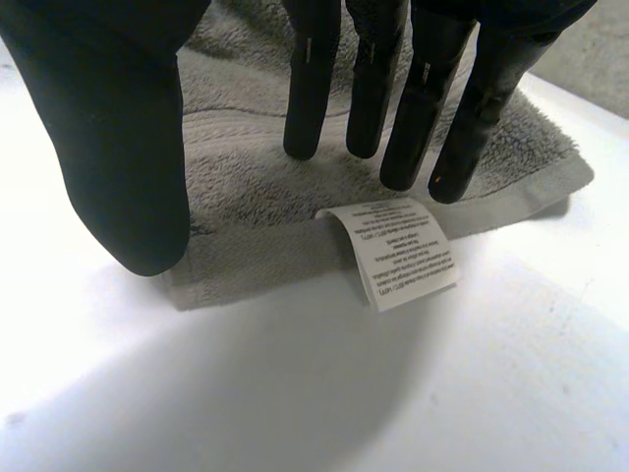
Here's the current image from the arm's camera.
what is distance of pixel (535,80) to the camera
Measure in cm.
59.0 cm
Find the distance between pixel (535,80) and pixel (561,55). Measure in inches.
1.9 in
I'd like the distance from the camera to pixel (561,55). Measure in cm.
57.9 cm
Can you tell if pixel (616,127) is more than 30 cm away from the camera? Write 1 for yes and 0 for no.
1
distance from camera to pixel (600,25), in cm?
54.0 cm
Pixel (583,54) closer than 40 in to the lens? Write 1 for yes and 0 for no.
1
